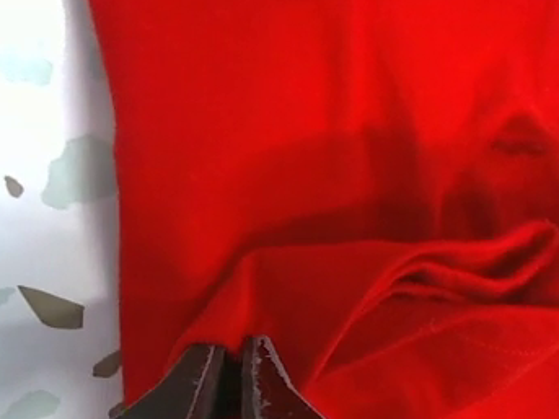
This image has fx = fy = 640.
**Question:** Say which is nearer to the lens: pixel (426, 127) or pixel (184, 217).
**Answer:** Of pixel (426, 127) and pixel (184, 217), the shallower in depth is pixel (184, 217).

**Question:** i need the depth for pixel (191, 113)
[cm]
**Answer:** The camera is separated from pixel (191, 113) by 15.1 cm.

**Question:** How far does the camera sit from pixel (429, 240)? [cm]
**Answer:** The camera depth at pixel (429, 240) is 20.5 cm.

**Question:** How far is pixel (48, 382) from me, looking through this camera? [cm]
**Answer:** Relative to the camera, pixel (48, 382) sits at a depth of 15.2 cm.

